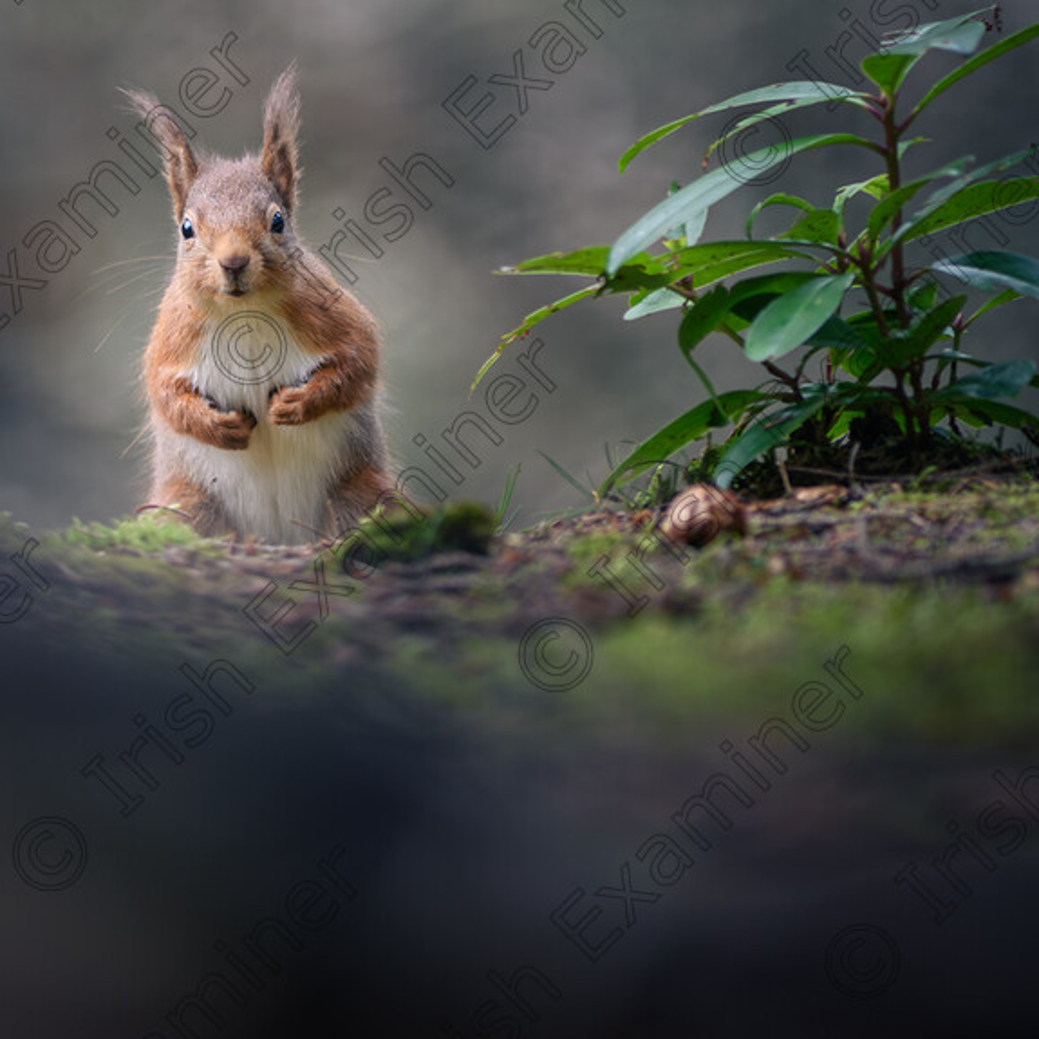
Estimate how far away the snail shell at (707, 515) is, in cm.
544.7
